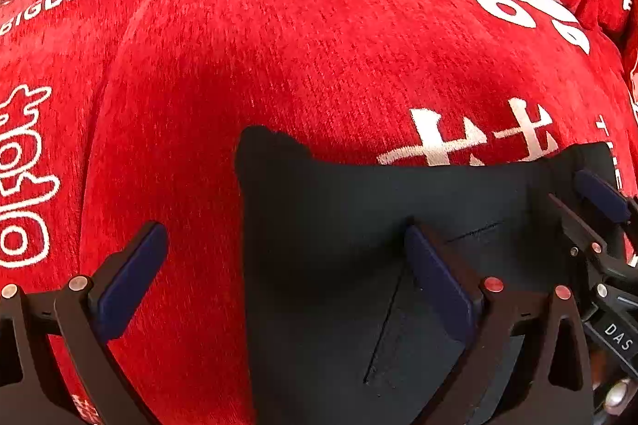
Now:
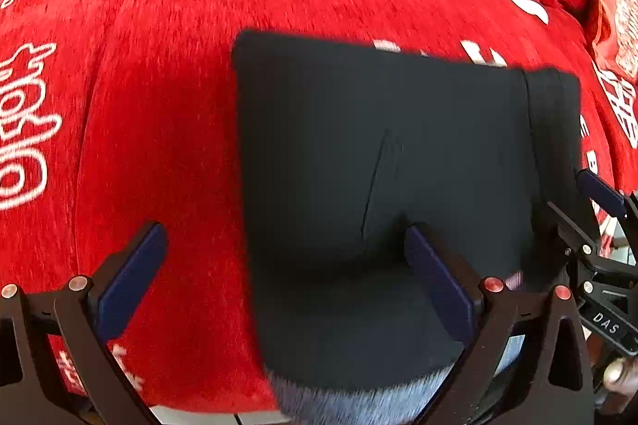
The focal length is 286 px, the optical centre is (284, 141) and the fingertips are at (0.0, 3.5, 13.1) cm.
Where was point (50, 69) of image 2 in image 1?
[45, 118]
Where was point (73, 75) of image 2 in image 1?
[70, 128]
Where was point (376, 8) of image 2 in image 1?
[416, 56]
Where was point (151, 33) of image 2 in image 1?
[149, 85]
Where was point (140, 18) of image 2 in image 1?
[139, 60]
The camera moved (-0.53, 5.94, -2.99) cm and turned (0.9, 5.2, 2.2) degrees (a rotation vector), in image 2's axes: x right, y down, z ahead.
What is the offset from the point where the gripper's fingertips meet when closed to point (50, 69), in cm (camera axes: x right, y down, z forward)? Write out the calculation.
Same point in image 1: (45, 118)
Lens distortion: too large to triangulate
Depth by eye ≈ 19.8 cm
Right of the camera ≈ -22.4 cm
Down from the camera ≈ -6.9 cm
Offset = (right, down, depth) − fingertips = (-22.4, -6.9, 19.8) − (0.0, 3.5, 13.1) = (-22.4, -10.4, 6.7) cm
If I closed now, would that point be between the fingertips? no
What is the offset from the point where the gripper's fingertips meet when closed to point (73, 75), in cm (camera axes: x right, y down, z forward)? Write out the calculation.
Same point in image 1: (70, 128)
Lens distortion: too large to triangulate
Depth by eye ≈ 20.6 cm
Right of the camera ≈ -19.4 cm
Down from the camera ≈ -6.1 cm
Offset = (right, down, depth) − fingertips = (-19.4, -6.1, 20.6) − (0.0, 3.5, 13.1) = (-19.4, -9.6, 7.5) cm
If I closed now, would that point be between the fingertips? no
